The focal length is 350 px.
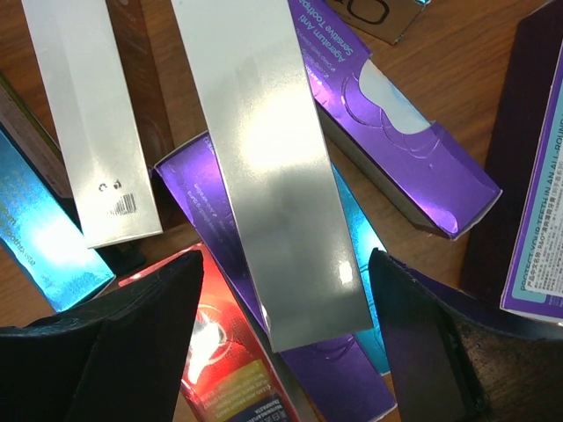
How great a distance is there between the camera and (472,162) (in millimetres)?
186

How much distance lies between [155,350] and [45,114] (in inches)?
7.87

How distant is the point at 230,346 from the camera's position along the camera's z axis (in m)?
0.20

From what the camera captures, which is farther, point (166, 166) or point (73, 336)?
point (166, 166)

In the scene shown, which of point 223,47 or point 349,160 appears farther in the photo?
point 349,160

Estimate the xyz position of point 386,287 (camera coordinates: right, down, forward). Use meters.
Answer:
(0.036, 0.026, 0.127)

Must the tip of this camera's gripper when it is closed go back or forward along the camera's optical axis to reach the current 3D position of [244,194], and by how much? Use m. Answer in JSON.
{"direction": "back", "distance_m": 0.025}

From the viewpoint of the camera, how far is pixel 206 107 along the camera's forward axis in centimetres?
12.1

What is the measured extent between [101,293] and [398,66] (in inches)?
9.06

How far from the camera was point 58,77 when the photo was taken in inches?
6.49

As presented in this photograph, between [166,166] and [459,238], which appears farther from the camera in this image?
[459,238]

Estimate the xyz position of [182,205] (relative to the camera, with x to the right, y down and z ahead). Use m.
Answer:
(-0.056, -0.006, 0.181)

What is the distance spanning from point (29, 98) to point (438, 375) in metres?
0.27

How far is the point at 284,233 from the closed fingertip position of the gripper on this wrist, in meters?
0.03

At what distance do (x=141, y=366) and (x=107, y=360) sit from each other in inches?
0.72

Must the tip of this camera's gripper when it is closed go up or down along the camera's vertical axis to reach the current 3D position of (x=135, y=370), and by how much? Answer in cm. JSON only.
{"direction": "down", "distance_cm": 2.1}

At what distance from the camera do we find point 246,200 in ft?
0.41

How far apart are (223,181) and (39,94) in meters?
0.18

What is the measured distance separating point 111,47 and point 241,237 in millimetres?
119

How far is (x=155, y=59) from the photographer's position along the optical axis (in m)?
0.22

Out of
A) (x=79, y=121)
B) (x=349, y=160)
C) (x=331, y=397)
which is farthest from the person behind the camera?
(x=349, y=160)

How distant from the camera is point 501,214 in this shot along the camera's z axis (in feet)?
0.70

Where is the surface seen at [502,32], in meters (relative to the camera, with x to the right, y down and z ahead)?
(0.143, -0.123, 0.229)

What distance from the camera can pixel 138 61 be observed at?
19.1 cm

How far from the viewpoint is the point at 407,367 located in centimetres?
10.5

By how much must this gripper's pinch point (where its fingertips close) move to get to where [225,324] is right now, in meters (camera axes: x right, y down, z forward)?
(-0.034, 0.043, 0.046)

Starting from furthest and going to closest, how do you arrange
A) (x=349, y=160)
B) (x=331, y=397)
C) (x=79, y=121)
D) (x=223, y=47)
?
(x=349, y=160)
(x=331, y=397)
(x=79, y=121)
(x=223, y=47)
